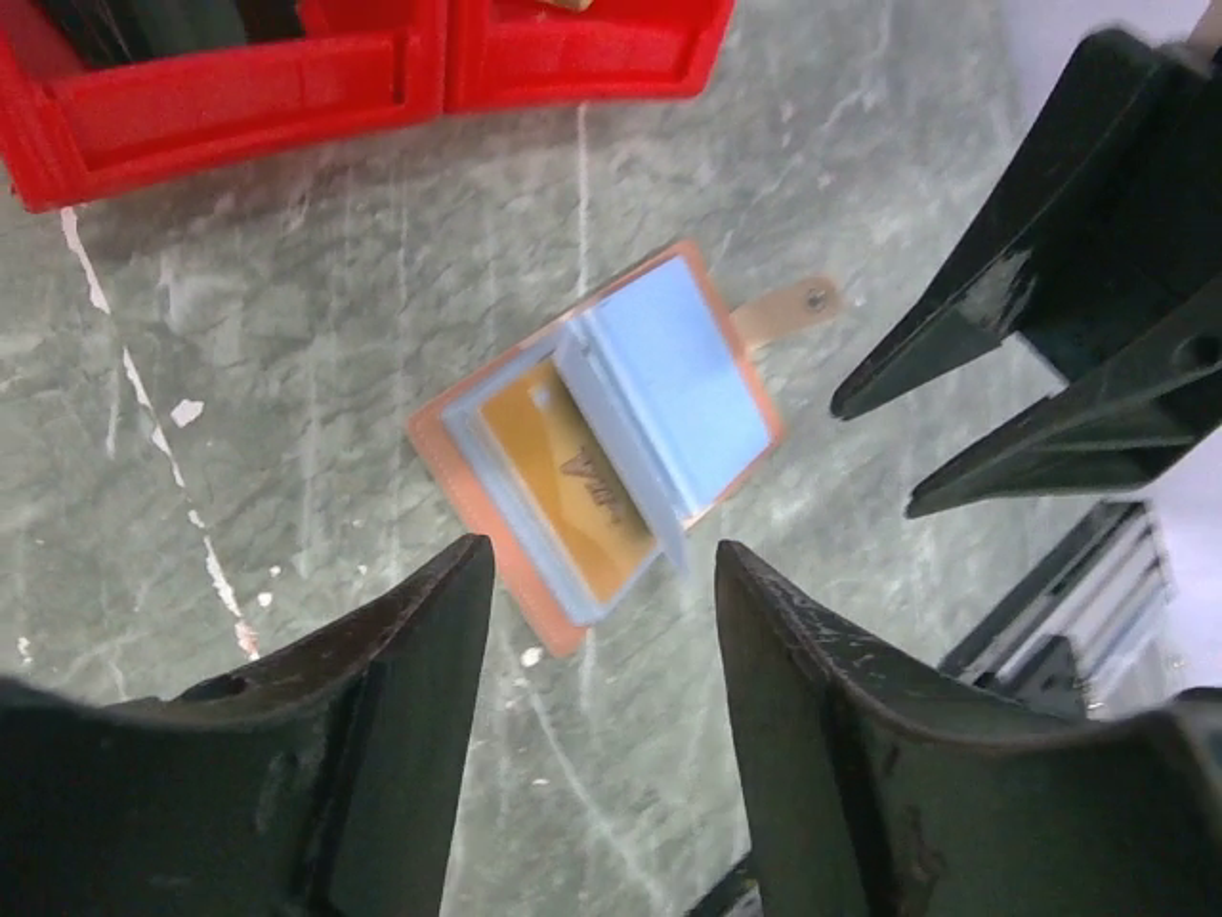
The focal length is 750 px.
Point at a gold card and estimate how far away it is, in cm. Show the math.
Location: (537, 425)
Edges: (512, 382), (629, 577)
Span in pixels = √((629 - 512)² + (577 - 382)²) = 227 px
Physical span ≈ 8.5 cm
Depth = focal length × physical span / span in pixels = 750 × 8.5 / 227 = 28.1 cm
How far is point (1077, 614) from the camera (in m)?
0.535
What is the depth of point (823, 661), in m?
0.092
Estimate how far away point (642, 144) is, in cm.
32.7
